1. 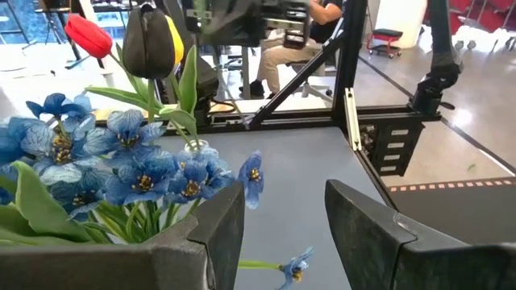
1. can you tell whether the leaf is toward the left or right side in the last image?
left
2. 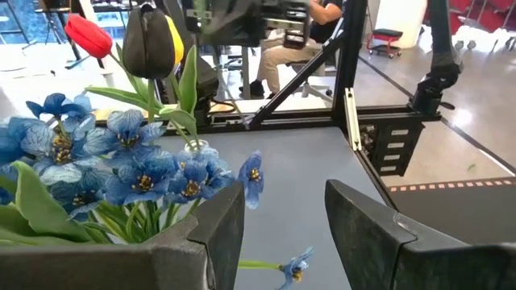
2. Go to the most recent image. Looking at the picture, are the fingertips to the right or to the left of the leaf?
right
